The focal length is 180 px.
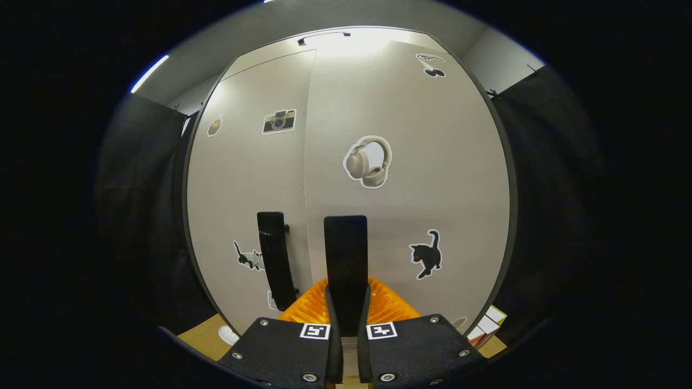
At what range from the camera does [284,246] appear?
0.149 metres

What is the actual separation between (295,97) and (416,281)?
0.302 meters

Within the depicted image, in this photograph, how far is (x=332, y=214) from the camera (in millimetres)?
170

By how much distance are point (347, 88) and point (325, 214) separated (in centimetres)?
17.3

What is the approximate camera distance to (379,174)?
16.6 centimetres

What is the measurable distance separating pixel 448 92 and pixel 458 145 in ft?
0.299

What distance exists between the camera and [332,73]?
0.578ft

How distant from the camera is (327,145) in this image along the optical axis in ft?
0.569

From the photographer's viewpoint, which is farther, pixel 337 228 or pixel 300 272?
pixel 300 272

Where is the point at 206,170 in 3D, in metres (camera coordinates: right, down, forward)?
(-0.233, -0.053, 0.213)

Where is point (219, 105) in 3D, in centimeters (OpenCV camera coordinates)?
(-25.2, -20.9, 22.3)

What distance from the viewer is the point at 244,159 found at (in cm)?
20.1

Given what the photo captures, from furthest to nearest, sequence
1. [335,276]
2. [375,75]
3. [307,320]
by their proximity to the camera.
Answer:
[375,75] > [335,276] > [307,320]

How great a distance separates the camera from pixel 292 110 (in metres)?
0.194

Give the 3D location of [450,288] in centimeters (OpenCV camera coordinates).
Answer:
(12.3, 12.0, 15.3)

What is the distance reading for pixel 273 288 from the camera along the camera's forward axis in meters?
0.147

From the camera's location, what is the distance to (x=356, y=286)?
12.4cm

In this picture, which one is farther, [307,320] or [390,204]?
[390,204]

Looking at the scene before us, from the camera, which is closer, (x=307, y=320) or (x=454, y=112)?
(x=307, y=320)

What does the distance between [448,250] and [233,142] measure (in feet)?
1.064

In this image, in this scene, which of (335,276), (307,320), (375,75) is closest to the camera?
(307,320)

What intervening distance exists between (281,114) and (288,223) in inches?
6.45

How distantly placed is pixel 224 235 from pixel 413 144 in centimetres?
27.7
